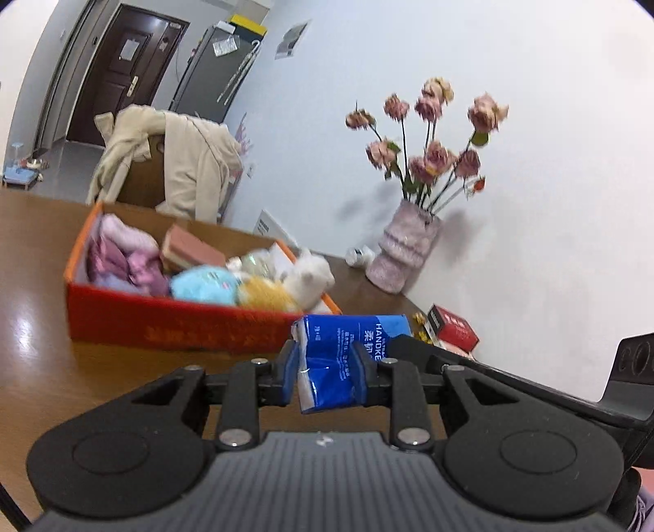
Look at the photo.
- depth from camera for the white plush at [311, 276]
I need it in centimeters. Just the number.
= 38.8
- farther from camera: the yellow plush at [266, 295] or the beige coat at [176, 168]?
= beige coat
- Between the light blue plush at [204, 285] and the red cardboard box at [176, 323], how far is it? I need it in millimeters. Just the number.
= 82
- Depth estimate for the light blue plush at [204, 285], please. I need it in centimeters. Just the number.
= 34.8
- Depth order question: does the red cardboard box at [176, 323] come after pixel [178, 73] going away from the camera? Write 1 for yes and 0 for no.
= 0
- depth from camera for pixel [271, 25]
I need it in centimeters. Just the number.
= 226.6
